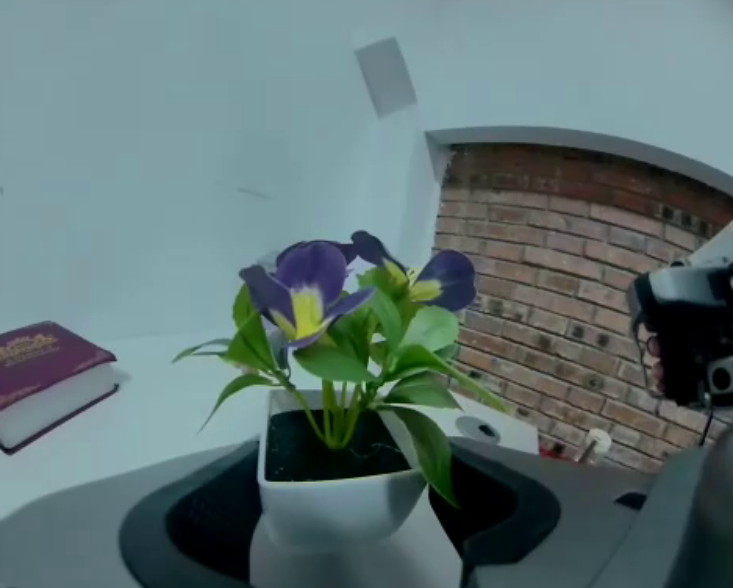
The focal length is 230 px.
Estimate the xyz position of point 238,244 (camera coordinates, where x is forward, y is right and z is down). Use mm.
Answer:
(449, -262, -109)

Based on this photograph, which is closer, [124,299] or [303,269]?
[303,269]

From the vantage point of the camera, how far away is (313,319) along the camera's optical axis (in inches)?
3.78

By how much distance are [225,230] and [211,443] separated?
0.397 meters

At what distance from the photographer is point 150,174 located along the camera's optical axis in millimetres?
289

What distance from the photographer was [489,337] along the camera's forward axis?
2.263 feet

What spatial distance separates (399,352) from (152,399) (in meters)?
0.285

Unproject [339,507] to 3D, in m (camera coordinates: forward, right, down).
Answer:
(0.068, -0.008, 0.081)

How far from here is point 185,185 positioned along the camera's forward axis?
0.341 m

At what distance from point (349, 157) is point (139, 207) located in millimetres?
532

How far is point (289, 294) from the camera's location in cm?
9.6

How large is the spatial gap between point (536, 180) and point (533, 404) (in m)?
0.666

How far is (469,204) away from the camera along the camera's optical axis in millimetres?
745

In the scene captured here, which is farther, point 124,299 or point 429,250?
point 429,250

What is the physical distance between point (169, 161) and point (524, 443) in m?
0.706

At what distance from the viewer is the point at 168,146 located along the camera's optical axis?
0.299 m

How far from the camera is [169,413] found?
0.584 ft

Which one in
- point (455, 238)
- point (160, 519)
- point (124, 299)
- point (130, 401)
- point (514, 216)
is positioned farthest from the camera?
point (455, 238)

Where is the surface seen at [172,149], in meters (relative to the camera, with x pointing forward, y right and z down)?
(0.308, -0.324, -0.267)

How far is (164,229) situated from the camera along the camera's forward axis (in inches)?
12.93

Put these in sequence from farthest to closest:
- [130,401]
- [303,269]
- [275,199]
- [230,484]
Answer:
[275,199]
[130,401]
[303,269]
[230,484]

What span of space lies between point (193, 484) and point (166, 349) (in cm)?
38.0

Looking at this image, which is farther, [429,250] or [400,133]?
[429,250]
